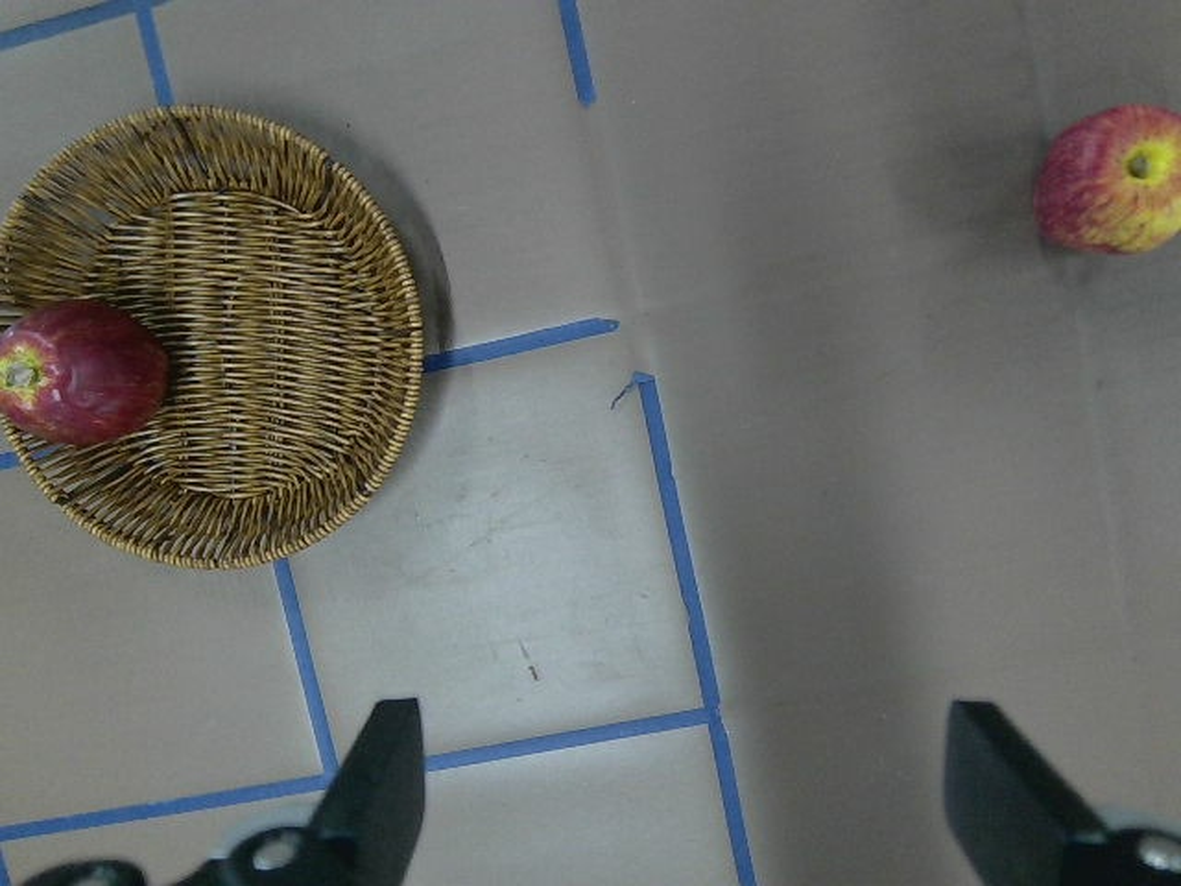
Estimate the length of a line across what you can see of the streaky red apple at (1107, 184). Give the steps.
Real size ≈ 6.5 cm
Edges: (1107, 109), (1107, 251)
Size in the image = 251 − 109 = 142 px
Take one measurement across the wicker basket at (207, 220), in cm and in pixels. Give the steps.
Real size ≈ 24.2 cm
Edges: (211, 109), (211, 567)
Size in the image = 567 − 109 = 458 px
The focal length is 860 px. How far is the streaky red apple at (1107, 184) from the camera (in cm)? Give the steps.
Depth = focal length × real size / size in the image = 860 × 6.5 / 142 = 39.4 cm
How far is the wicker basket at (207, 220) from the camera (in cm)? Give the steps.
Depth = focal length × real size / size in the image = 860 × 24.2 / 458 = 45.4 cm
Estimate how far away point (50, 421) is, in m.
0.43
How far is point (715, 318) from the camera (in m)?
0.47
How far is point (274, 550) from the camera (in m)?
0.47
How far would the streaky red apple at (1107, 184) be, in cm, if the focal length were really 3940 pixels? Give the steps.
Depth = focal length × real size / size in the image = 3940 × 6.5 / 142 = 180.4 cm
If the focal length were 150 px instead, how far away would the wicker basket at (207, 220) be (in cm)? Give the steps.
Depth = focal length × real size / size in the image = 150 × 24.2 / 458 = 7.9 cm
